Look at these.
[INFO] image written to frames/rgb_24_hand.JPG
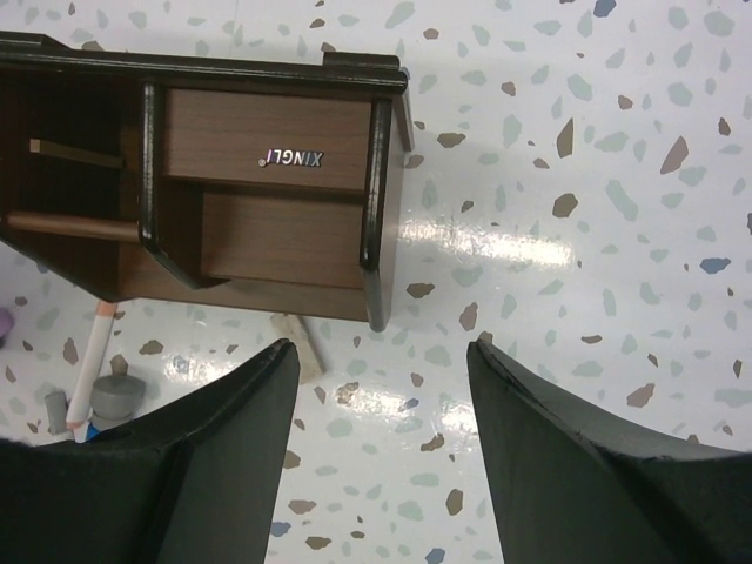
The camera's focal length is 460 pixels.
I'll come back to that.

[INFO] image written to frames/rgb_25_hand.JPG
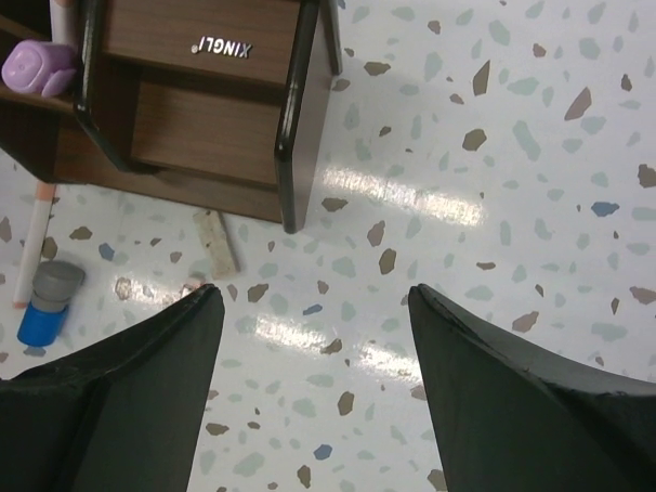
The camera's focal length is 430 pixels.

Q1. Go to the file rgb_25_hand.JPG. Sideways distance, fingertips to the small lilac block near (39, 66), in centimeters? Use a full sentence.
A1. The left/right gap between the gripper fingers and the small lilac block near (39, 66) measures 11.8 cm left.

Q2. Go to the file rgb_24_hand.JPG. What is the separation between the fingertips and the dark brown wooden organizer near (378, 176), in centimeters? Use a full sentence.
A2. The gap between the jaw tips and the dark brown wooden organizer near (378, 176) is about 8.0 cm.

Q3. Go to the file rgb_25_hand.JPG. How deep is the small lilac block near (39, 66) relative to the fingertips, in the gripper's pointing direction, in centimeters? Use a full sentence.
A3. Along the tool axis, the small lilac block near (39, 66) sits beyond the tool tip by 8.9 cm.

